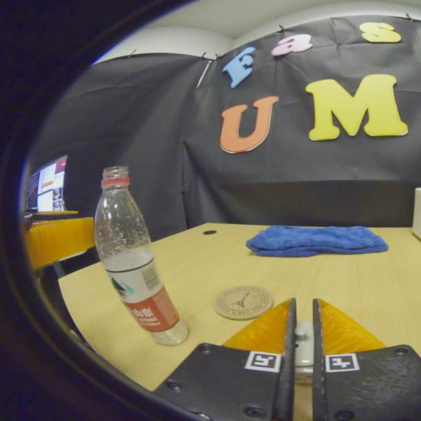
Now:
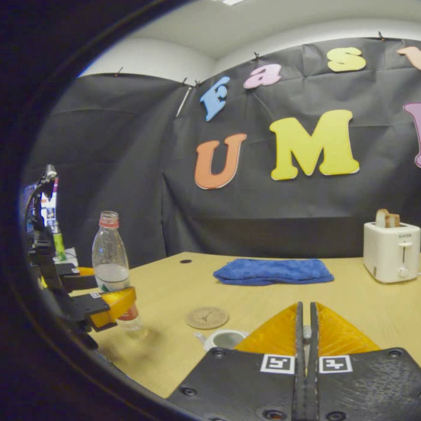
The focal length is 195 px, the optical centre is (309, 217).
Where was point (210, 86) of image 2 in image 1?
[233, 57]
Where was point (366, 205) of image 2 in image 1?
[415, 170]
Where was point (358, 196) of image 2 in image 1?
[406, 159]
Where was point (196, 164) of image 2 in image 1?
[222, 128]
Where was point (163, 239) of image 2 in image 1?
[183, 210]
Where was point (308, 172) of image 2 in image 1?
[351, 132]
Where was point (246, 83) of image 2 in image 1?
[274, 51]
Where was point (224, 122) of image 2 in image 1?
[251, 87]
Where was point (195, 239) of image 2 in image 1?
[220, 208]
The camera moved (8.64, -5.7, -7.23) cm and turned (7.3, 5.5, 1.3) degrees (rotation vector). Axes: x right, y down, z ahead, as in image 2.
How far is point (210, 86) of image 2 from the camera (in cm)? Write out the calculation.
Same point in image 1: (233, 57)
Lens distortion: too large to triangulate
Depth: about 96.1 cm
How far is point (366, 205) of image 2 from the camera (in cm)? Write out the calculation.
Same point in image 1: (415, 170)
Lens distortion: too large to triangulate
Depth: about 67.8 cm
